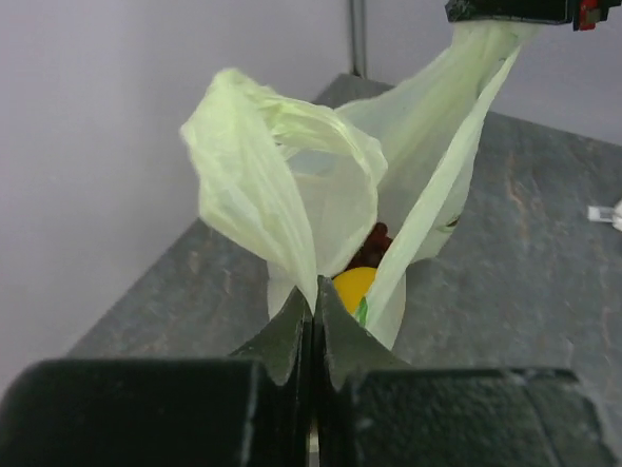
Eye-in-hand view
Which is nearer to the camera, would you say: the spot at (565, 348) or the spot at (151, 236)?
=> The spot at (565, 348)
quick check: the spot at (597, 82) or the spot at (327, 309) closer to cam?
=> The spot at (327, 309)
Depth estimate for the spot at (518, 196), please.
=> Approximately 582 millimetres
